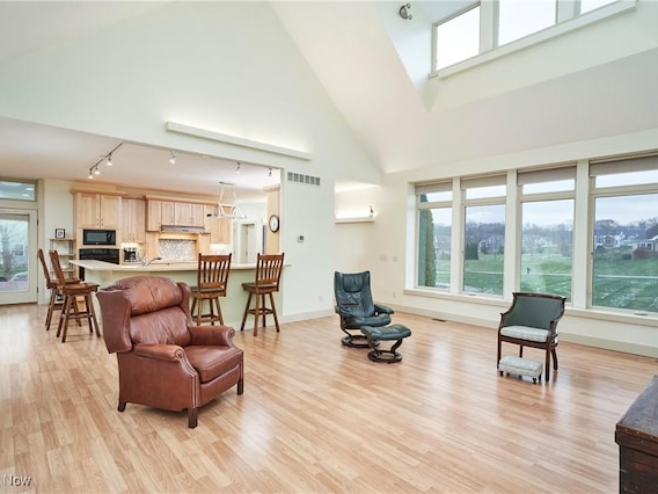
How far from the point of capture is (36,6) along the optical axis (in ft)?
8.84

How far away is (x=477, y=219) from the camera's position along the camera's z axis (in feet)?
21.5

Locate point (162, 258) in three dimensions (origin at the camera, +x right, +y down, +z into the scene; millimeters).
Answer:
(-4273, 286, 9214)

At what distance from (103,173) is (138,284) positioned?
203 inches

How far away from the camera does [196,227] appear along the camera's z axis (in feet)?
31.0

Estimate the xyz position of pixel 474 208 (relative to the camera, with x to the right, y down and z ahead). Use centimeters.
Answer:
(275, -73, 660)

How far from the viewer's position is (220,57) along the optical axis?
17.2 ft

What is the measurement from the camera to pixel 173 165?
614cm

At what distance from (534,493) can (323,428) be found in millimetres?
1393

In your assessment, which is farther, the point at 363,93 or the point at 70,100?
the point at 363,93

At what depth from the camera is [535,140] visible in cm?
542

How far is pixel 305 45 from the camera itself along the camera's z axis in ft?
20.0

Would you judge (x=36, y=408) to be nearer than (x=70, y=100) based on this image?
Yes

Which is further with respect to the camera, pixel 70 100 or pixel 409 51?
pixel 409 51

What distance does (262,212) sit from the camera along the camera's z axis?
36.5 feet

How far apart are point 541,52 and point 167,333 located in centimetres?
553

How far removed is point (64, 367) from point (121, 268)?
4.09ft

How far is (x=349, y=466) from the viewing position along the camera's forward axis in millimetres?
2214

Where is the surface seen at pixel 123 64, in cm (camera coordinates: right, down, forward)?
(-251, -223, 439)

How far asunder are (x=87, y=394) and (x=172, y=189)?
659 cm

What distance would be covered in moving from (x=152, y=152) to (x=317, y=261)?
324 cm

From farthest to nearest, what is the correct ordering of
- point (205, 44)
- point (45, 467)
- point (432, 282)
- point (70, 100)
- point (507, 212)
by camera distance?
point (432, 282)
point (507, 212)
point (205, 44)
point (70, 100)
point (45, 467)

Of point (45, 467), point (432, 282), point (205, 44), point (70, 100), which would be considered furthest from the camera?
point (432, 282)
